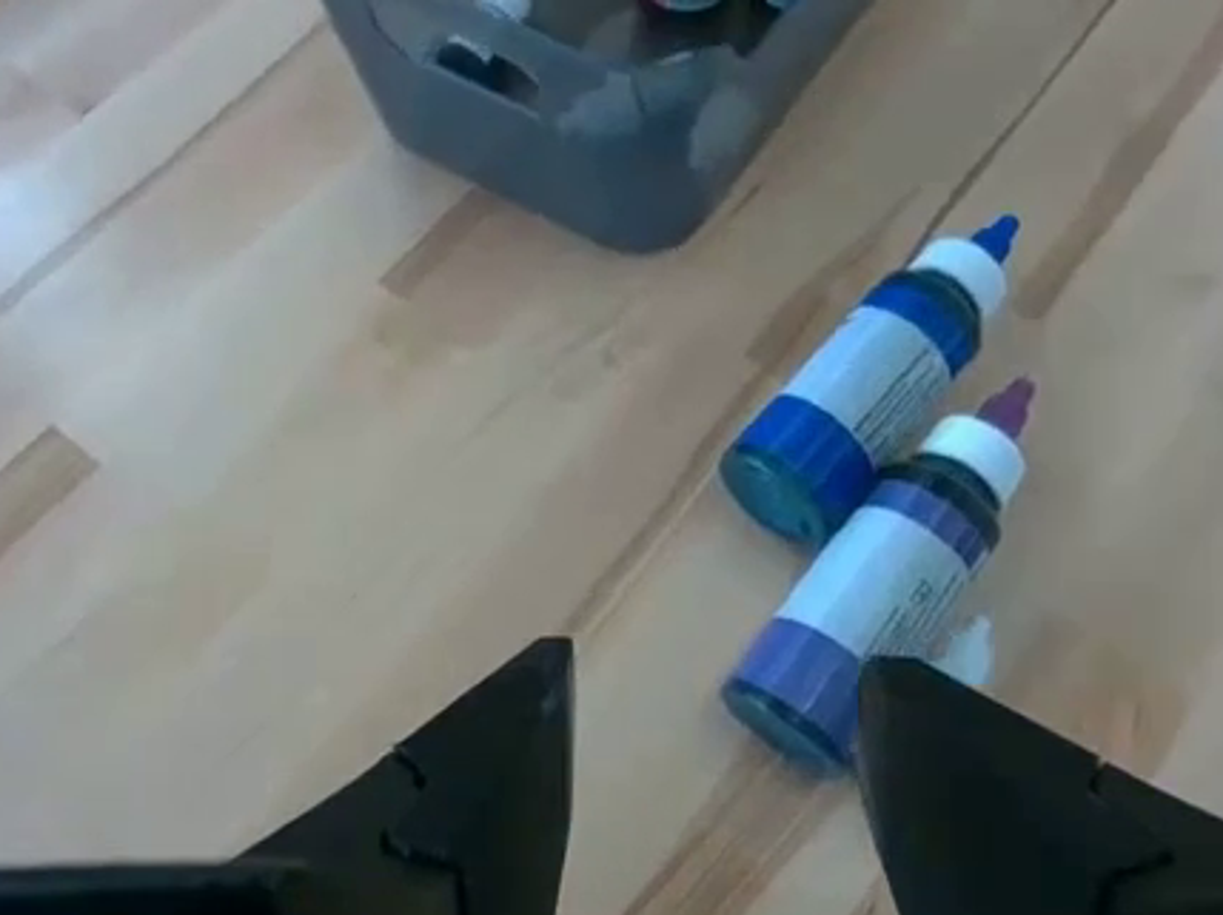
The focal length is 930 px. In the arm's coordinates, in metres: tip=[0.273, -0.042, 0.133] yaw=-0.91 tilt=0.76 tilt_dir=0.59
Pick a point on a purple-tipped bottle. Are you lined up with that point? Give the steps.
Purple-tipped bottle: at (885, 574)
Going straight down, the gripper lands at: (645, 814)
Error right in the image ≈ 0.056 m
Error up in the image ≈ 0.052 m
Image right, in the arm's axes = (cos(yaw), sin(yaw)) = (cos(-0.91), sin(-0.91)) = (0.614, -0.790)
Image up, in the arm's axes = (-sin(yaw), cos(yaw)) = (0.790, 0.614)
Move = error right × image right + error up × image up = 0.056 × (0.614, -0.790) + 0.052 × (0.790, 0.614) = (0.075, -0.012) m
New position = tip + move = (0.273, -0.042) + (0.075, -0.012) = (0.348, -0.054) m
Length of the move = √(0.075² + (-0.012)²) = 0.076 m
Lined up (within 0.02 m)? 0.076 ≥ 0.02, so no
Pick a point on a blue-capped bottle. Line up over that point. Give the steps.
Blue-capped bottle: at (873, 386)
Going straight down, the gripper lands at: (645, 814)
Error right in the image ≈ 0.058 m
Error up in the image ≈ 0.103 m
Image right, in the arm's axes = (cos(yaw), sin(yaw)) = (cos(-0.91), sin(-0.91)) = (0.614, -0.790)
Image up, in the arm's axes = (-sin(yaw), cos(yaw)) = (0.790, 0.614)
Move = error right × image right + error up × image up = 0.058 × (0.614, -0.790) + 0.103 × (0.790, 0.614) = (0.117, 0.017) m
New position = tip + move = (0.273, -0.042) + (0.117, 0.017) = (0.390, -0.025) m
Length of the move = √(0.117² + 0.017²) = 0.118 m
Lined up already (within 0.02 m)? 0.118 ≥ 0.02, so no
